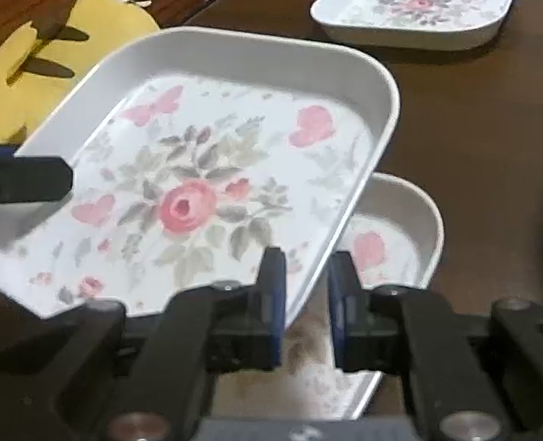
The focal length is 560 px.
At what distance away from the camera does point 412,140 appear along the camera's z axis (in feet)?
0.956

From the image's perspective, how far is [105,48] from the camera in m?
0.715

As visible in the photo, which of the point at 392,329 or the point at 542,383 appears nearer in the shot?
the point at 542,383

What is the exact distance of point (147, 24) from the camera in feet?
2.479

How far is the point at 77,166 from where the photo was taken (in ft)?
0.677

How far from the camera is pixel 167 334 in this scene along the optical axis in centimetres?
8.7

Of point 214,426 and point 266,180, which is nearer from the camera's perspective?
point 214,426

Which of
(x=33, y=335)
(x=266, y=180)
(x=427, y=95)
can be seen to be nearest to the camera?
(x=33, y=335)

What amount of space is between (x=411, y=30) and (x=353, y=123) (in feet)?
0.593

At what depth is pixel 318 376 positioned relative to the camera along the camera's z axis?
19.8cm

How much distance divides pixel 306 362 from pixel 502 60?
23.6 cm

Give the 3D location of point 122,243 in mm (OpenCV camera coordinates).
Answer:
(-49, 8, 181)

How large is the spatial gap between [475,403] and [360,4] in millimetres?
399

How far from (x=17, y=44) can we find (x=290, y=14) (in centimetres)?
45.6

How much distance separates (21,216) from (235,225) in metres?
0.082

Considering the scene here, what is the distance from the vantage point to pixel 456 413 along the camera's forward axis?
0.062 metres

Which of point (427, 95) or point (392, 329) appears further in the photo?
point (427, 95)

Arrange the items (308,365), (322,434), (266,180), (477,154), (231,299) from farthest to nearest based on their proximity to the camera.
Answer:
1. (477,154)
2. (308,365)
3. (266,180)
4. (231,299)
5. (322,434)

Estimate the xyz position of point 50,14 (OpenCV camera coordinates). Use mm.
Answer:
(-315, -276, 711)

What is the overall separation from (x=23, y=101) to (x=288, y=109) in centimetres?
59.9

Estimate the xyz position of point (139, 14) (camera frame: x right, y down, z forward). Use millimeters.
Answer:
(-192, -288, 752)

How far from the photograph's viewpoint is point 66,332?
0.087 metres

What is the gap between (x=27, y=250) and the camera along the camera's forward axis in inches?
7.43
